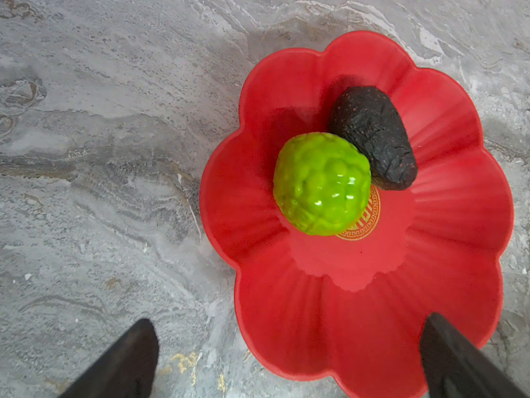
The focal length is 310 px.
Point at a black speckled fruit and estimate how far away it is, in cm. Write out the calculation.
Location: (366, 121)
Edge pixels: (341, 94), (414, 178)
Size in the image = sqrt((414 - 341)^2 + (178 - 94)^2) = 111 px
True size ≈ 8.7 cm
Distance from the camera = focal length * true size / size in the image = 310 * 8.7 / 111 = 24.3 cm
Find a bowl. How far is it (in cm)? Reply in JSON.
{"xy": [339, 298], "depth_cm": 25.2}
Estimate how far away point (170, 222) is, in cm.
23.5
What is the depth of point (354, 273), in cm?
26.6
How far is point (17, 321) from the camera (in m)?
0.199
